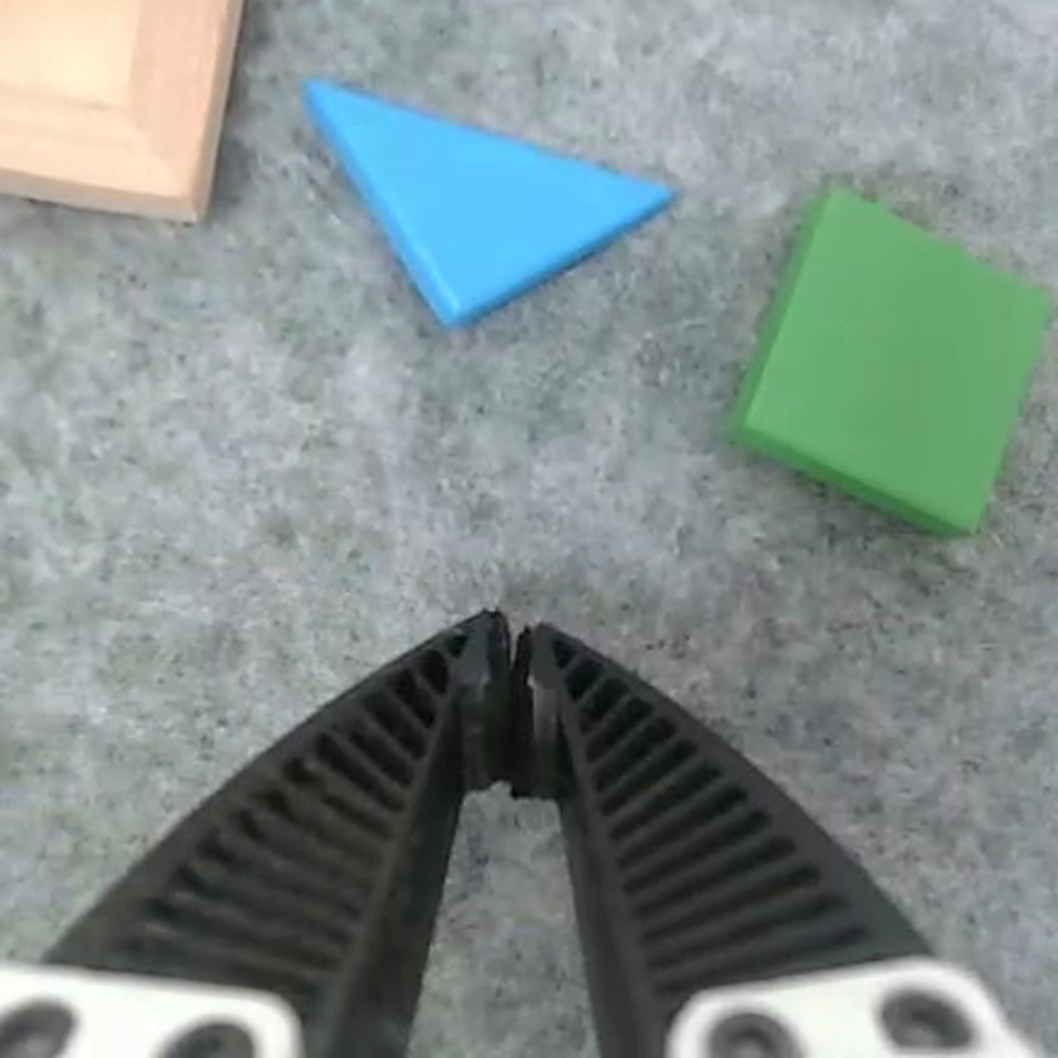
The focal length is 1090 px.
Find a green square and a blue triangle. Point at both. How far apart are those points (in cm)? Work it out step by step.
Green square: at (896, 357), depth ≈ 14.3 cm
Blue triangle: at (479, 209), depth ≈ 13.5 cm
Offset across the image ≈ 5.7 cm
Depth offset = 14.3 - 13.5 = 0.8 cm
Total distance = sqrt(offset across the image^2 + depth offset^2) = sqrt(5.7^2 + 0.8^2) = 5.8 cm
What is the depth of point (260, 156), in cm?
13.9
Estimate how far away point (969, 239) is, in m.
0.158
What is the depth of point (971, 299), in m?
0.146
